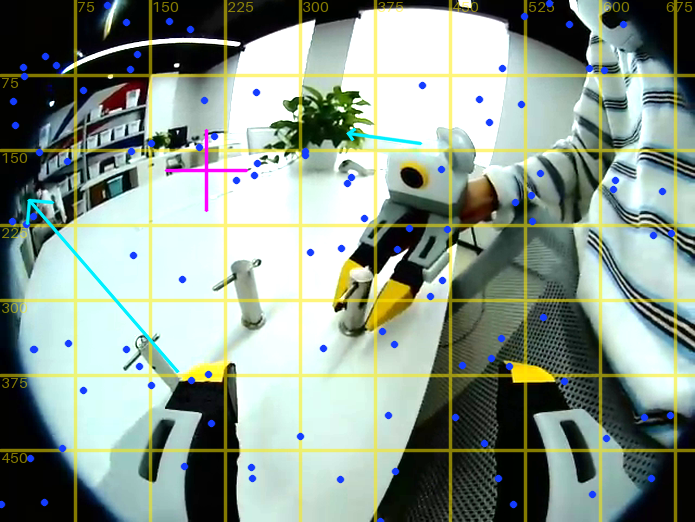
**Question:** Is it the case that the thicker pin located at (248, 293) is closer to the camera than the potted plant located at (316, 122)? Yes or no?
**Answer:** yes

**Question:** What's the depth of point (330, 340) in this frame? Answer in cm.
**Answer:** 20.2 cm

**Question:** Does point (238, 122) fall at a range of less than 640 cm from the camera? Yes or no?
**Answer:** yes

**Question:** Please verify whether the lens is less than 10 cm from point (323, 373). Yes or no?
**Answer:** no

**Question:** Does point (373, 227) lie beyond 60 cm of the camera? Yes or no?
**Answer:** no

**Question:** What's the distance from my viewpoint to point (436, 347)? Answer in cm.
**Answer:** 21.2 cm

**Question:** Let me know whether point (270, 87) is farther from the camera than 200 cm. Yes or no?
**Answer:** yes

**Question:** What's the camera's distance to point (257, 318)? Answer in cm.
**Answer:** 19.5 cm

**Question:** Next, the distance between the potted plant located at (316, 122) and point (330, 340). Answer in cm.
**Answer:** 81.9 cm

